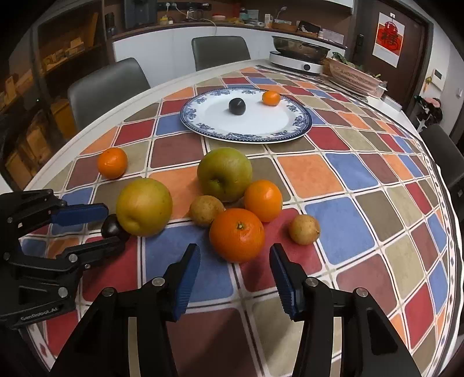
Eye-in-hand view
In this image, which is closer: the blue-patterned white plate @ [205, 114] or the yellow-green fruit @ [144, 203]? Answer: The yellow-green fruit, by the look of it.
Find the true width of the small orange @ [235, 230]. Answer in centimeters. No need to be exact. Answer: 4 centimeters or so.
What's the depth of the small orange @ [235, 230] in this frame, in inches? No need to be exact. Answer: 5 inches from the camera.
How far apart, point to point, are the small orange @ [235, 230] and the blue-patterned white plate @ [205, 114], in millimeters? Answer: Somewhere around 226 millimeters.
